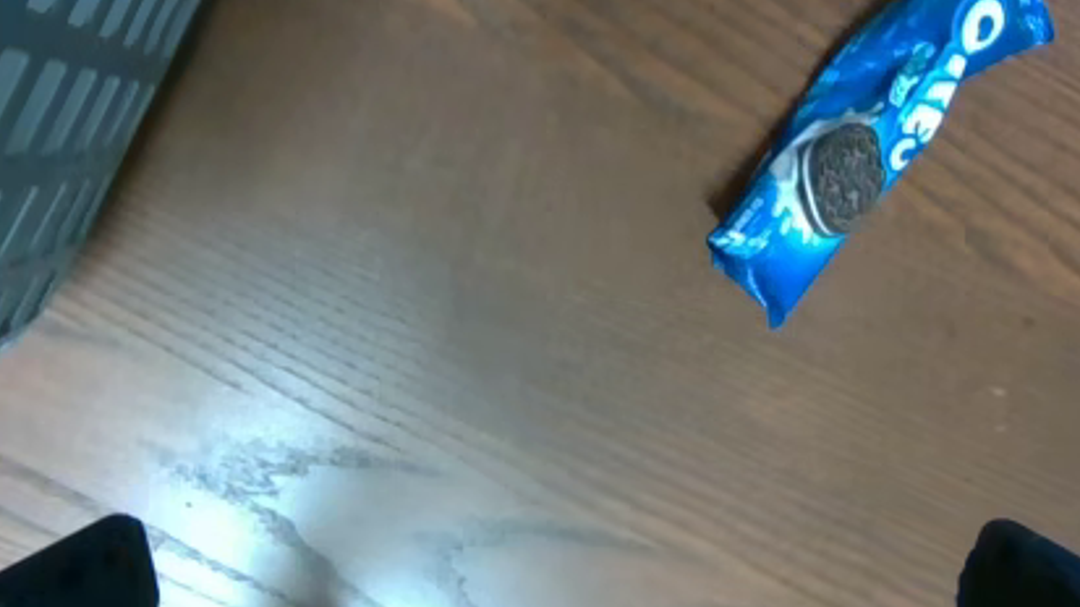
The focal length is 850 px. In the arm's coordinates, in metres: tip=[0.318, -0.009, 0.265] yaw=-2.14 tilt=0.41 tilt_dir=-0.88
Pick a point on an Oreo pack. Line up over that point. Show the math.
Oreo pack: pixel (968, 19)
Spot straight below the gripper: (463, 303)
Offset right in the picture ≈ 0.199 m
Offset up in the picture ≈ 0.119 m
Picture right, in the arm's axes = (cos(yaw), sin(yaw)) = (cos(-2.14), sin(-2.14)) = (-0.539, -0.842)
Picture up, in the arm's axes = (-sin(yaw), cos(yaw)) = (0.842, -0.539)
Move = offset right × picture right + offset up × picture up = 0.199 × (-0.539, -0.842) + 0.119 × (0.842, -0.539) = (-0.007, -0.232) m
Target = tip + move = (0.318, -0.009) + (-0.007, -0.232) = (0.311, -0.241) m
Length of the move = √((-0.007)² + (-0.232)²) = 0.232 m
Lined up before moving (within 0.02 m)? 0.232 ≥ 0.02, so no
